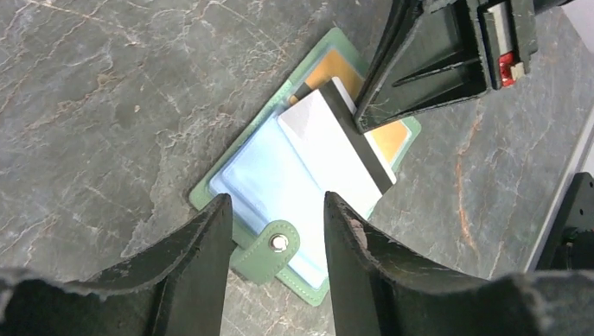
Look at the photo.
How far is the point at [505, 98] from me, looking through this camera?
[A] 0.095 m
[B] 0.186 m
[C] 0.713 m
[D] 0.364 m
D
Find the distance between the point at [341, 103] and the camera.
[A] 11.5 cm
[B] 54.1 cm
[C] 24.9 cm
C
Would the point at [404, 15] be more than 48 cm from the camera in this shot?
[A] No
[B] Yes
A
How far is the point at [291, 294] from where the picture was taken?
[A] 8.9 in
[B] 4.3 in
A
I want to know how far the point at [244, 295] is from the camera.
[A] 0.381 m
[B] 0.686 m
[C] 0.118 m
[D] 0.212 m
D
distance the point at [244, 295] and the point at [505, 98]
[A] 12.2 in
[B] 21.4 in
A
